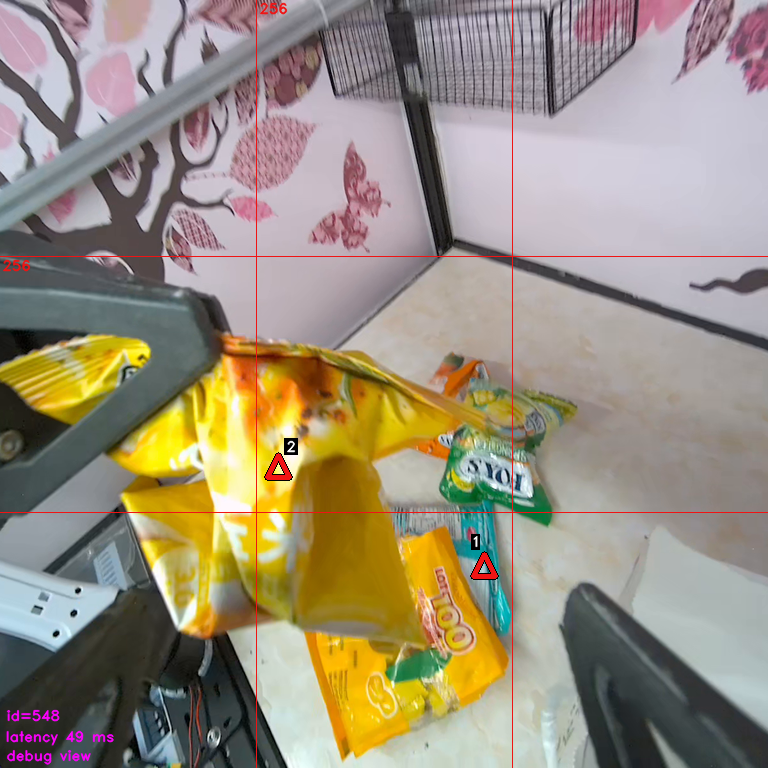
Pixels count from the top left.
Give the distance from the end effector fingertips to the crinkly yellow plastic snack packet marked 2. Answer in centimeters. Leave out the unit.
3.4
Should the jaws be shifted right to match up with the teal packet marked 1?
yes
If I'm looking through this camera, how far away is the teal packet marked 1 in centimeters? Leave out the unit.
46.5
